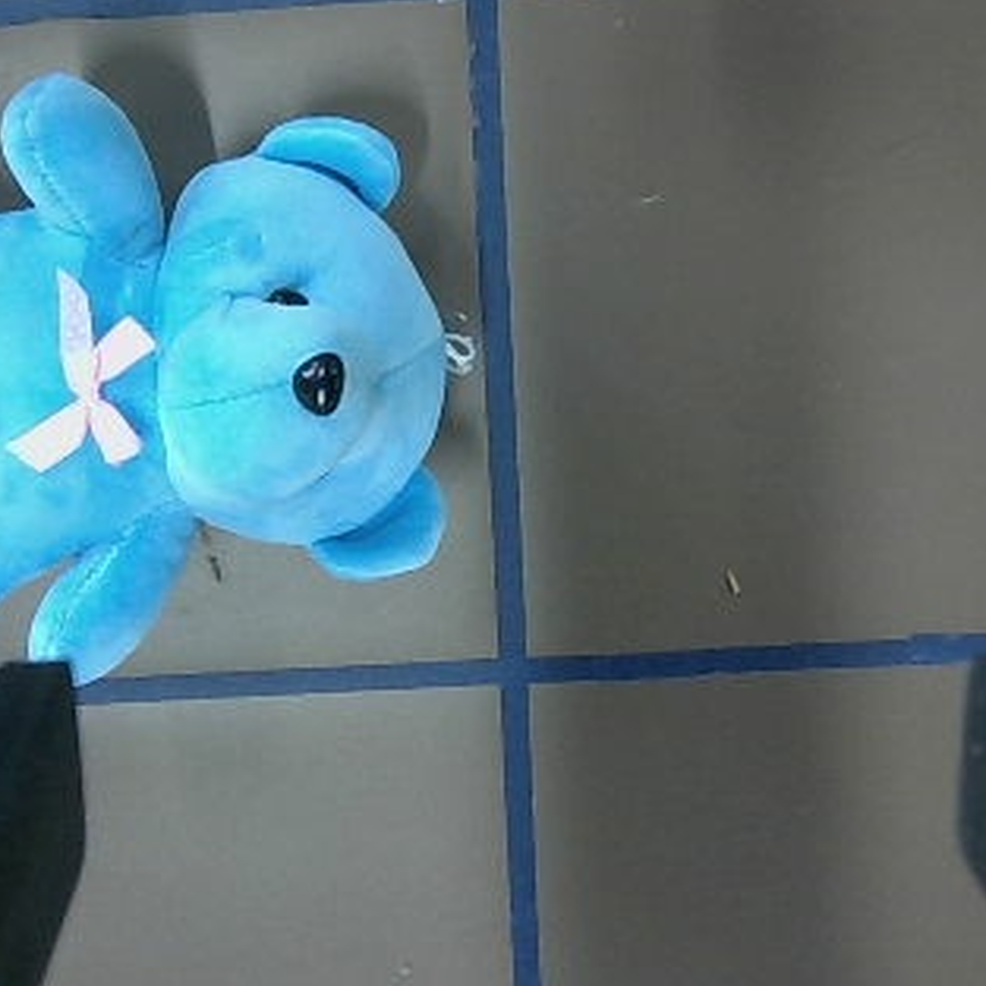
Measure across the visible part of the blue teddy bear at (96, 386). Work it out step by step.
Real size ~ 16.7 cm
Opposite edges: (49, 77), (135, 643)
Size in pixels = sqrt((135 - 49)**2 + (643 - 77)**2) = 572 px
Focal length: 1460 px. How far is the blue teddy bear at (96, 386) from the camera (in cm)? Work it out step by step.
Depth = focal length * real size / size in pixels = 1460 * 16.7 / 572 = 42.6 cm
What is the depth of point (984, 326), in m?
0.472
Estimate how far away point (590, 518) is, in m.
0.487
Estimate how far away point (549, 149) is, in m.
0.467
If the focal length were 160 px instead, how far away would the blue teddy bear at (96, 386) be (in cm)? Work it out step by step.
Depth = focal length * real size / size in pixels = 160 * 16.7 / 572 = 4.7 cm
